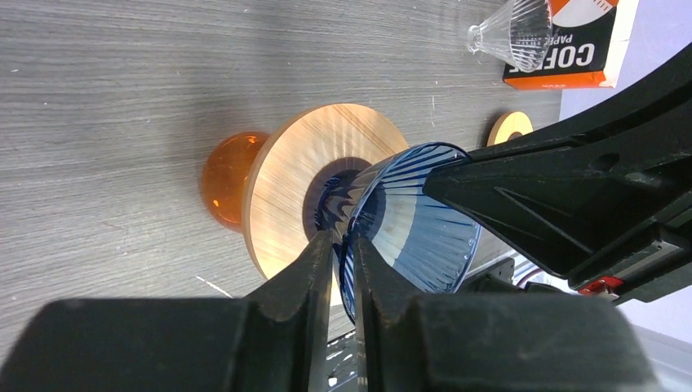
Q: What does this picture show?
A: A black gripper holds a clear blue ribbed cup over a round wooden piece on a grey wood-grain surface, with a rounded orange object, a clear ribbed container and a coffee box also in view.
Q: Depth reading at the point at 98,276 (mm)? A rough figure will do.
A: 257 millimeters
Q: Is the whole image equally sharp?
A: No, the gripper parts along the bottom edge look blurry while the tabletop is fairly clear.
